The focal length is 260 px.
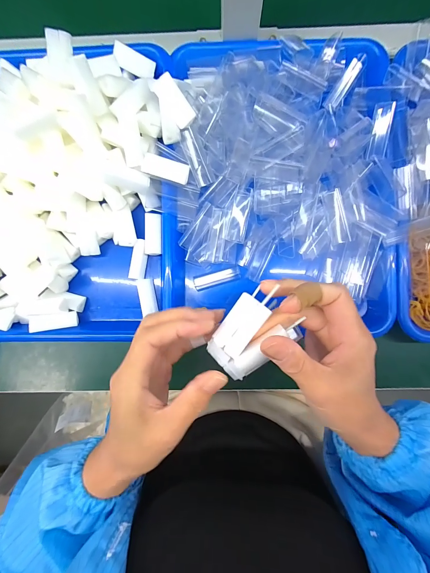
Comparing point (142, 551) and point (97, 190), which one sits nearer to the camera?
point (142, 551)

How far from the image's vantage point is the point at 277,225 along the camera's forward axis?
0.297 meters

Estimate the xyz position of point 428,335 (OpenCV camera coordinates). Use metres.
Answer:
(0.226, 0.052, 0.279)

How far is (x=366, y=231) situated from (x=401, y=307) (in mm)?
90

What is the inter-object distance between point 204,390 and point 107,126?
265 mm

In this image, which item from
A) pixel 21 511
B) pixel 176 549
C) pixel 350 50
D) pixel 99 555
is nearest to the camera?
pixel 99 555

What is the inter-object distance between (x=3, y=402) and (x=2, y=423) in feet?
0.284

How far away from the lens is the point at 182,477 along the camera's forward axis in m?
0.257

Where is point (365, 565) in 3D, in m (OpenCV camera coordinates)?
(0.100, 0.186, 0.176)

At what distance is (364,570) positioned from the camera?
0.173 metres

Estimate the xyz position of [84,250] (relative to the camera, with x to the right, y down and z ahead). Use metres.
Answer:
(-0.147, -0.041, 0.298)

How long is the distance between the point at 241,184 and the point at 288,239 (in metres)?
0.081

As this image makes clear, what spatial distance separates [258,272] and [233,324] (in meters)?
0.123

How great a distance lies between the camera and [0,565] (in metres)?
0.212

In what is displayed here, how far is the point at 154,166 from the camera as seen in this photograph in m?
0.268

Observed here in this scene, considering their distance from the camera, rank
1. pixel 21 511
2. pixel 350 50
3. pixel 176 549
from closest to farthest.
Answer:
1. pixel 176 549
2. pixel 21 511
3. pixel 350 50

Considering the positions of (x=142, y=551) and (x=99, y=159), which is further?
(x=99, y=159)

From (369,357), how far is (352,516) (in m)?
0.131

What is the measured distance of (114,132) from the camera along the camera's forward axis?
10.43 inches

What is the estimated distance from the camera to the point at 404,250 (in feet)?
0.923

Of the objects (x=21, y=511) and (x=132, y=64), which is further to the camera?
(x=132, y=64)

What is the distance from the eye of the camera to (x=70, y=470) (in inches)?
8.65

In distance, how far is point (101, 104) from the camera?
254mm
